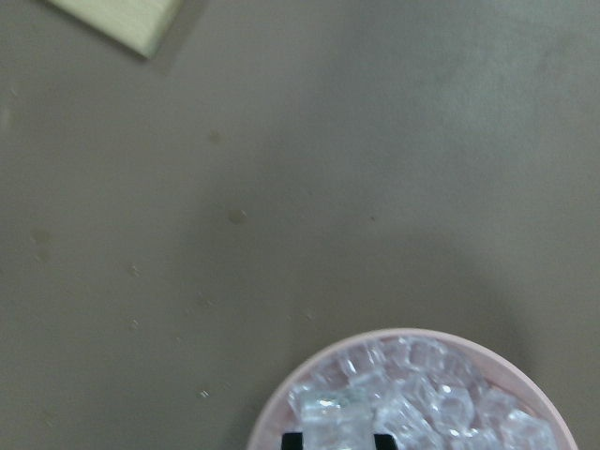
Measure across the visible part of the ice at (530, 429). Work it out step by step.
Real span: about 2.8 cm
Edges: (501, 429), (550, 429)
Span in pixels = 550 - 501 = 49 px
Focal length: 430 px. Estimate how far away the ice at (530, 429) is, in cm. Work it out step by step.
Depth = focal length * real span / span in pixels = 430 * 2.8 / 49 = 24.6 cm
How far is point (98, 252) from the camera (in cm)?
36.8
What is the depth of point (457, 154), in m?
0.350
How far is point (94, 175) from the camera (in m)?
0.370
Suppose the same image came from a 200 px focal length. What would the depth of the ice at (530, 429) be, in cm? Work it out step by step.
Depth = focal length * real span / span in pixels = 200 * 2.8 / 49 = 11.4 cm
